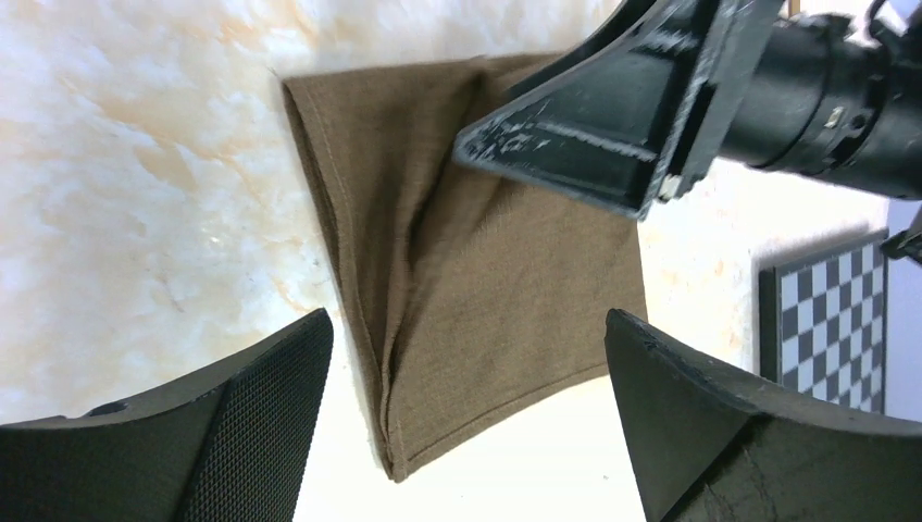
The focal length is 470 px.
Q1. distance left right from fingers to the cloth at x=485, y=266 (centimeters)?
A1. Right by 1 centimeter.

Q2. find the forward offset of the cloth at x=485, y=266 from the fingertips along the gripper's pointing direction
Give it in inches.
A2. 5 inches.

